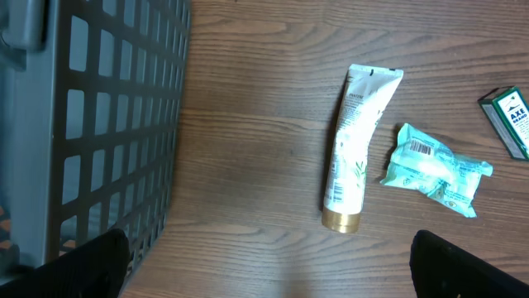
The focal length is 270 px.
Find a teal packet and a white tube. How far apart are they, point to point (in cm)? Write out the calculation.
Teal packet: at (432, 170), depth ≈ 32.2 cm
White tube: at (372, 84), depth ≈ 30.9 cm
Offset in the image plane ≈ 12.8 cm
Depth offset = 32.2 − 30.9 = 1.3 cm
Straight-line distance = √(offset in the image plane² + depth offset²) = √(12.8² + 1.3²) = 12.9 cm
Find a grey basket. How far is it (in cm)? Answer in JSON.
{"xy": [92, 88], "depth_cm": 15.3}
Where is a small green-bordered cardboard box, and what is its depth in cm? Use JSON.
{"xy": [504, 104], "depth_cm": 32.0}
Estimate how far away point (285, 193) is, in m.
0.38
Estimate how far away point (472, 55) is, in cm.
34.2
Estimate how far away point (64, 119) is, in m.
0.13
